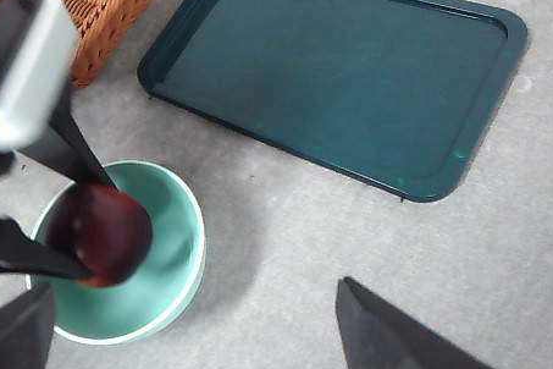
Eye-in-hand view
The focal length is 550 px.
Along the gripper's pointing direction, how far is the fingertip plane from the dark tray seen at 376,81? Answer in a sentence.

Looking down the gripper's axis, the fingertips are behind the dark tray seen at 376,81 by 0.296m.

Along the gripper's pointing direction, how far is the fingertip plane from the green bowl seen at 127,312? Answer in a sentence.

Looking down the gripper's axis, the fingertips are behind the green bowl seen at 127,312 by 0.205m.

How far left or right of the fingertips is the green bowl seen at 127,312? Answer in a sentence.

The horizontal offset in the image from the tool tip to the green bowl seen at 127,312 is 0.046m left.

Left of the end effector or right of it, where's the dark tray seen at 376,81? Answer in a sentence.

Measured against the claw, the dark tray seen at 376,81 lies right.

